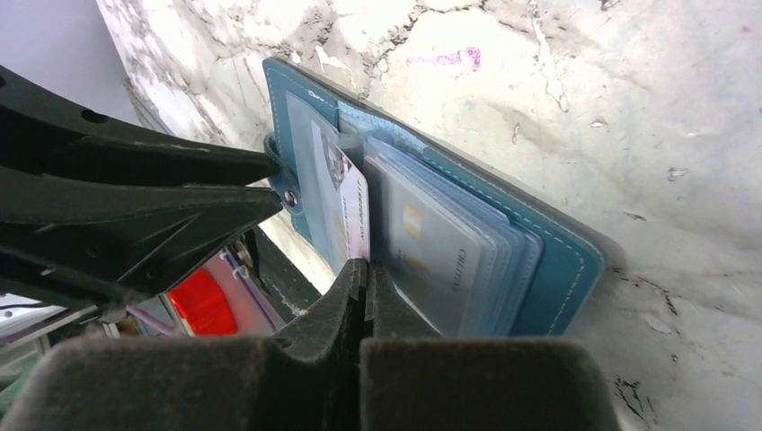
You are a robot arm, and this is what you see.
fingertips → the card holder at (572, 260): 78 millimetres
